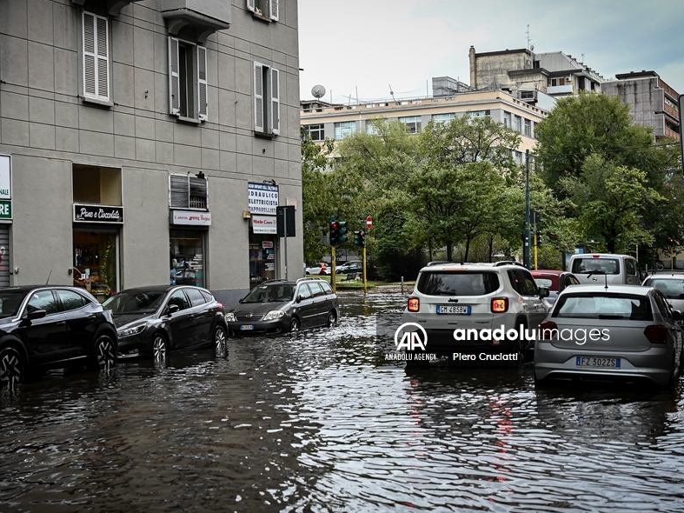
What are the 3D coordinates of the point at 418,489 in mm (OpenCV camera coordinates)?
(604, 1847, 7325)

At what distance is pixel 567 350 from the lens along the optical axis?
12568 millimetres

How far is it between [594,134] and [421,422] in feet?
209

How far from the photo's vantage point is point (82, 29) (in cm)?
2476

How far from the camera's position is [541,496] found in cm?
711

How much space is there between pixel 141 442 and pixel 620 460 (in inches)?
185

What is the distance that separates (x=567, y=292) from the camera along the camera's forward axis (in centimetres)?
1297

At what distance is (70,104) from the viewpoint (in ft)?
79.6

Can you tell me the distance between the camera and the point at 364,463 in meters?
8.35

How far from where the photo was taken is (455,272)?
615 inches

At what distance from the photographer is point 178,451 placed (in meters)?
8.93

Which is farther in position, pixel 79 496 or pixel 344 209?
pixel 344 209

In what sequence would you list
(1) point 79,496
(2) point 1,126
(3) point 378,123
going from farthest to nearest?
(3) point 378,123
(2) point 1,126
(1) point 79,496

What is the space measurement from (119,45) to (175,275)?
7.27m

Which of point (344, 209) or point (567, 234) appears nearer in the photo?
point (344, 209)

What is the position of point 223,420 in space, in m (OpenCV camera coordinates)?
(-1.38, 1.92, 10.74)

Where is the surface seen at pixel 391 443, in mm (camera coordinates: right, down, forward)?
(498, 1877, 9307)

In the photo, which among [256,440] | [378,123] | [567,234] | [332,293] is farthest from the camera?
[378,123]

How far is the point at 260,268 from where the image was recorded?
3361 centimetres

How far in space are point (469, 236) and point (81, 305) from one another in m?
38.1

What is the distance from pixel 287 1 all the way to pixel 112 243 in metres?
13.7

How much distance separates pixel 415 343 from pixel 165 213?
14.4 m

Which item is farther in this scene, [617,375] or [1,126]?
[1,126]
